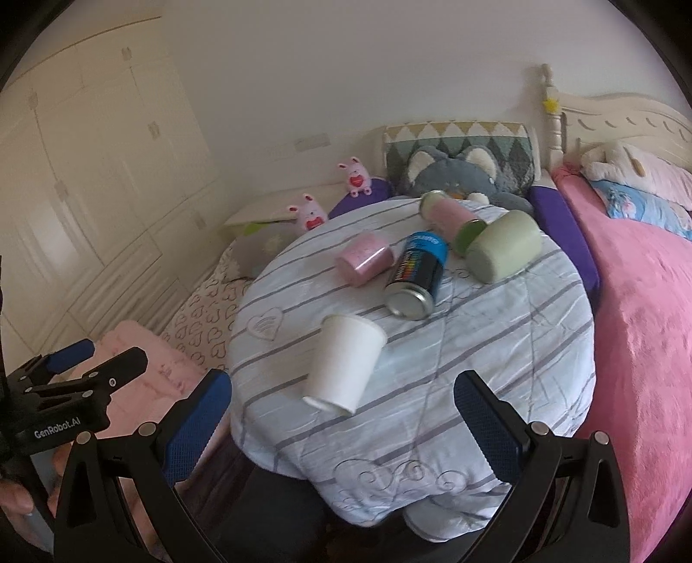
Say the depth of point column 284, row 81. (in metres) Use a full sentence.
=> Judging by eye, point column 284, row 81 is 1.15 meters from the camera.
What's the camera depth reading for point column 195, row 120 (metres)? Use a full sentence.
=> The camera is separated from point column 195, row 120 by 1.54 meters.
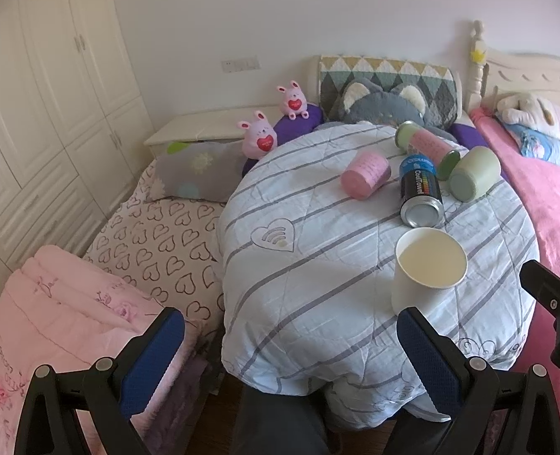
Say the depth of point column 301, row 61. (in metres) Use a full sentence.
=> Judging by eye, point column 301, row 61 is 1.21 meters from the camera.
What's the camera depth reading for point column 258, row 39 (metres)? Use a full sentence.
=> The camera is separated from point column 258, row 39 by 1.18 meters.
